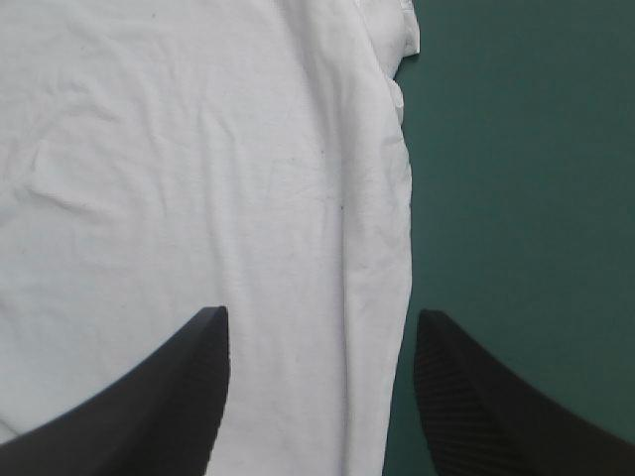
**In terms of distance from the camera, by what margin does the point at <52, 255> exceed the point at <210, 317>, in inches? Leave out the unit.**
12.2

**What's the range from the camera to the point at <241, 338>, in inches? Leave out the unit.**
14.9

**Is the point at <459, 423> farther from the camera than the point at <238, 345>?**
no

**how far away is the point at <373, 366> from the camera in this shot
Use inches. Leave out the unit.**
14.3

